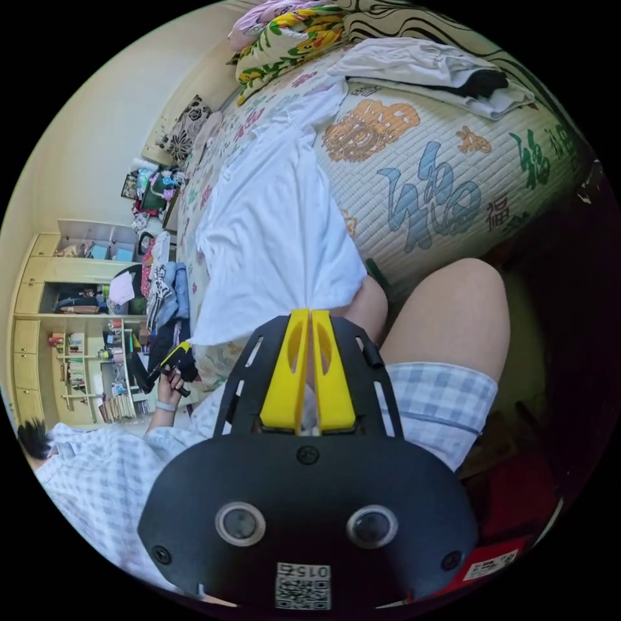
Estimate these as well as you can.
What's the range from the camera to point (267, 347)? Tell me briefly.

In this image, the depth of point (267, 347) is roughly 0.09 m.

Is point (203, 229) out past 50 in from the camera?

no

